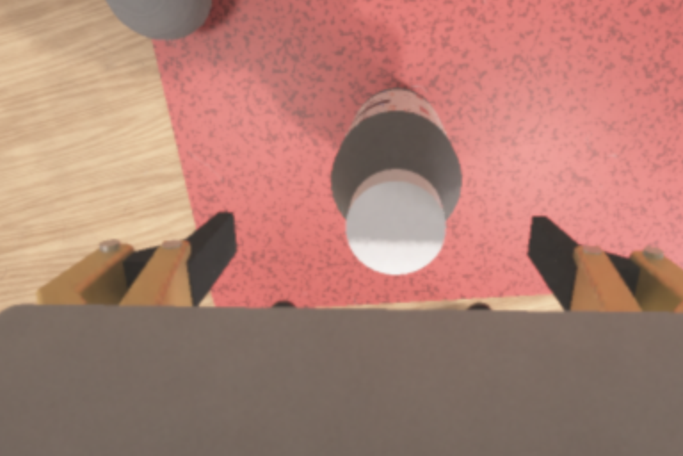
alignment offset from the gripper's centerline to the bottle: right: 4 mm, up: 13 mm
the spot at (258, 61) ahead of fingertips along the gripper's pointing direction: 152 mm
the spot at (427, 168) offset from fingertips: right: 15 mm, up: 17 mm, forward: 18 mm
